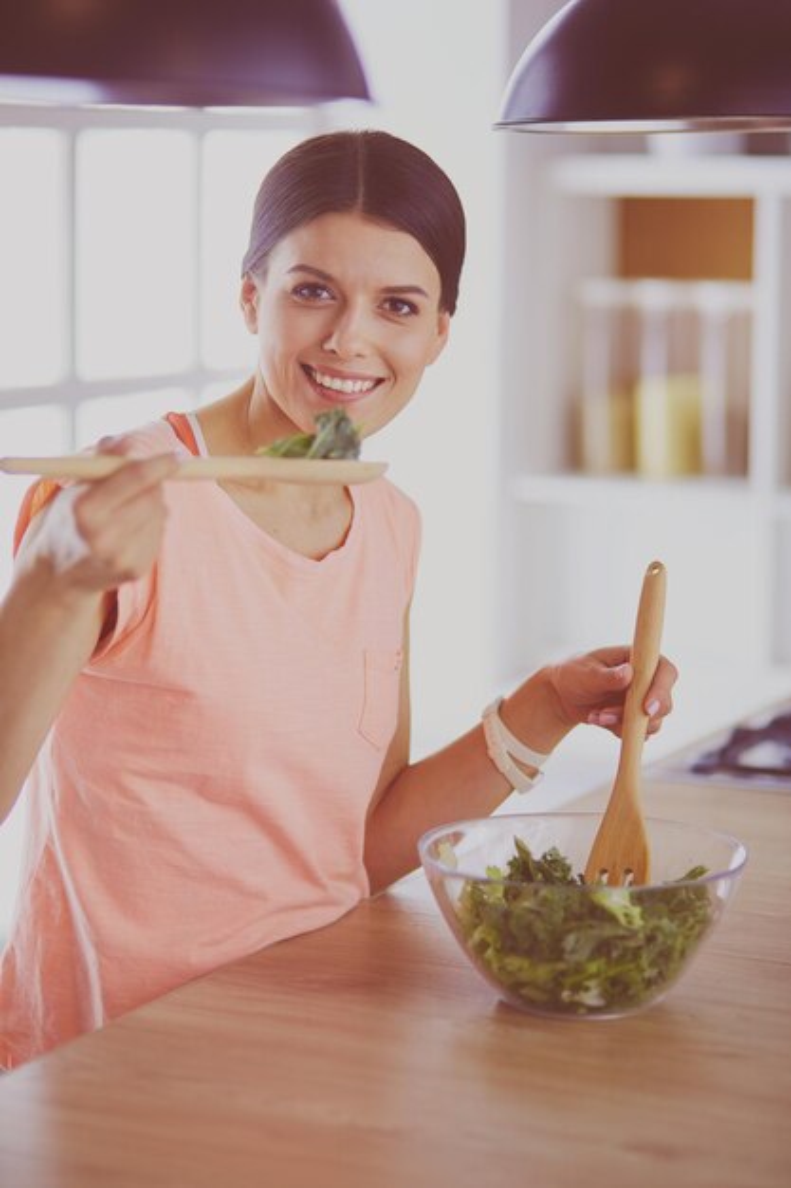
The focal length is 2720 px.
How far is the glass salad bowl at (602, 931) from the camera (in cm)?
160.2
